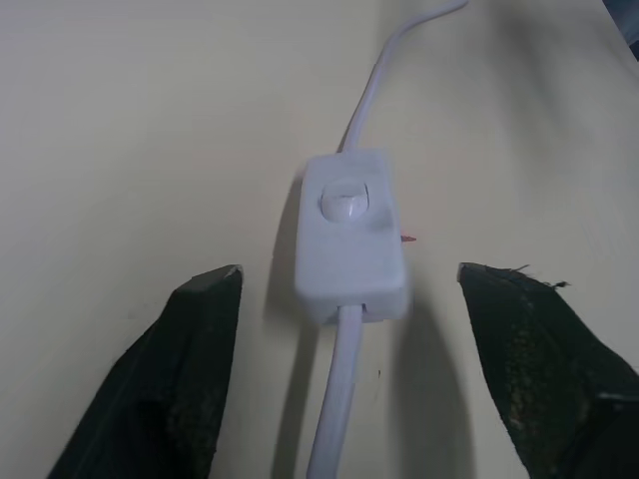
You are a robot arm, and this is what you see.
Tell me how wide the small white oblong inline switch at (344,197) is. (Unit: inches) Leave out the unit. 0.5
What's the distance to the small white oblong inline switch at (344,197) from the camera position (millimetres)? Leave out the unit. 102
